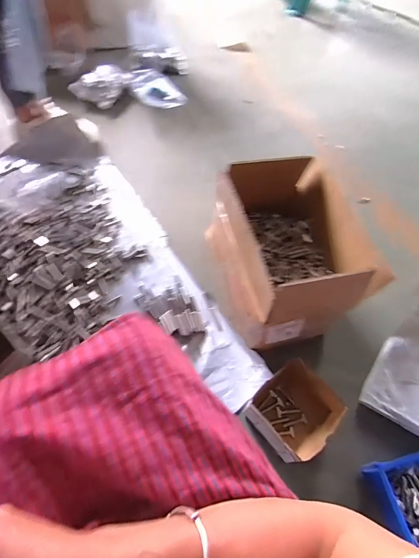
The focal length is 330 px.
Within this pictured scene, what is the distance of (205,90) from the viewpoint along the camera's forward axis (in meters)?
1.367

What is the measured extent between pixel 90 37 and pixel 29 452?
1474mm

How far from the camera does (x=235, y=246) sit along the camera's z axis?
72.0 centimetres

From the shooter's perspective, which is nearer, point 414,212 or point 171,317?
point 171,317

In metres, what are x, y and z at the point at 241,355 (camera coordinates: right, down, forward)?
(0.072, 0.174, 0.762)

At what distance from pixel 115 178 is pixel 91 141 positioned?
150mm

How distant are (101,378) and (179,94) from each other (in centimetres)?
108.4

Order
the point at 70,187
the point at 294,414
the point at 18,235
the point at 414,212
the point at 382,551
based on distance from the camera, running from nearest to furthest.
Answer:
1. the point at 382,551
2. the point at 294,414
3. the point at 18,235
4. the point at 70,187
5. the point at 414,212

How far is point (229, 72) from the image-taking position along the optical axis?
141.7 centimetres

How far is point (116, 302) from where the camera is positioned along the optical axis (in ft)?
2.649

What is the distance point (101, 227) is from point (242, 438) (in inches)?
27.25

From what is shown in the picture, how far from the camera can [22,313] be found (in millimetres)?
699

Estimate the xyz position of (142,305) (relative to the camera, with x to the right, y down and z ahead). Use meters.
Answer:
(-0.164, 0.064, 0.814)

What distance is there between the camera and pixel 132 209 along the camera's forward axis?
3.136 feet

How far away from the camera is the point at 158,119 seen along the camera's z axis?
3.900ft

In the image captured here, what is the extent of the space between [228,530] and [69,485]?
0.151 meters

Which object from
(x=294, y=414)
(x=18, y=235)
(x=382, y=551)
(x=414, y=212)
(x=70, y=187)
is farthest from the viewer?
(x=414, y=212)

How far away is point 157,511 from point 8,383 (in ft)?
0.664

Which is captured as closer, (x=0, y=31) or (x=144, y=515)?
(x=144, y=515)

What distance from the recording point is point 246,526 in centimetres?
28.3

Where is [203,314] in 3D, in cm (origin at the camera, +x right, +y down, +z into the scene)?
(-1.4, 8.7, 81.6)

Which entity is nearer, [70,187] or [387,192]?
[70,187]

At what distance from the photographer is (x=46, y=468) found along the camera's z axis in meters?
0.310
